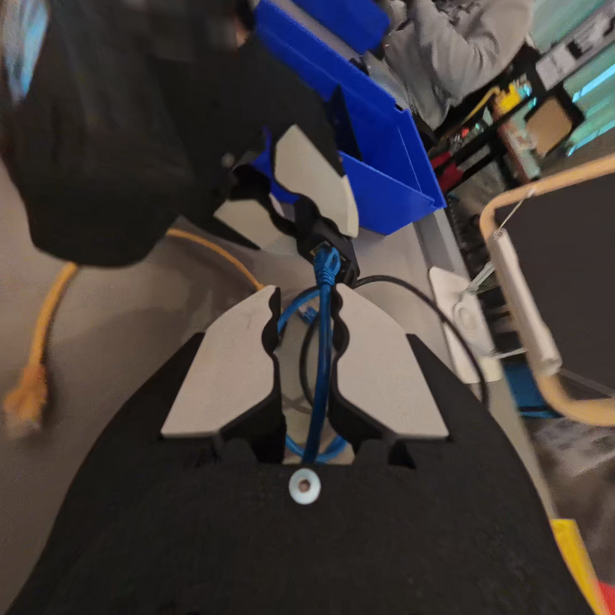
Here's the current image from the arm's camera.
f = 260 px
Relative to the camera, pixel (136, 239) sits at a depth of 2.7 inches.
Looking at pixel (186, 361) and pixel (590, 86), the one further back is pixel (590, 86).
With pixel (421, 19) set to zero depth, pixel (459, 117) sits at 9.2 inches.
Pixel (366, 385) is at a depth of 2.9 inches.
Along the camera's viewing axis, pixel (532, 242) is 14.6 inches out.
